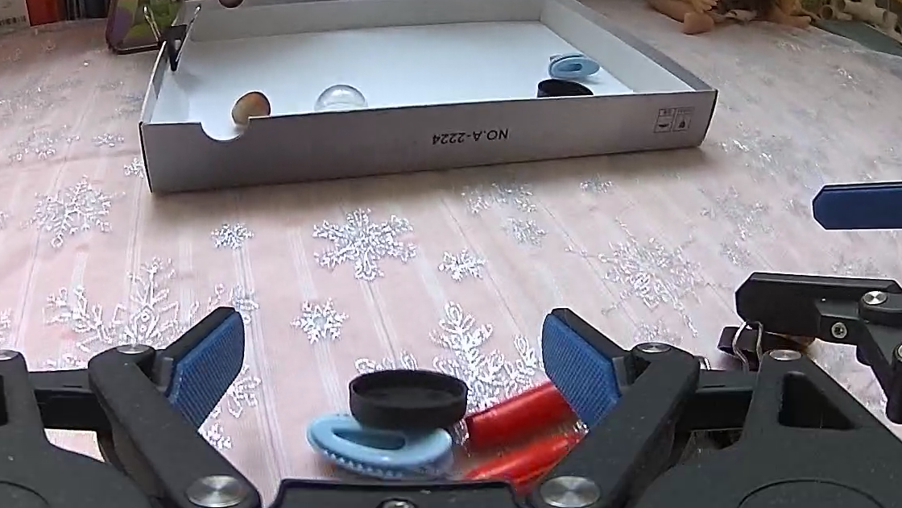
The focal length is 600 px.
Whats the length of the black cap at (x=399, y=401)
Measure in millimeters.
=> About 31 millimeters.
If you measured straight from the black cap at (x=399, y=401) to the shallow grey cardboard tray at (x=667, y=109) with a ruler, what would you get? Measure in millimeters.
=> Around 230 millimeters.
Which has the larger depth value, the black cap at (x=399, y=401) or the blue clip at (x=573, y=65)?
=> The more distant is the blue clip.
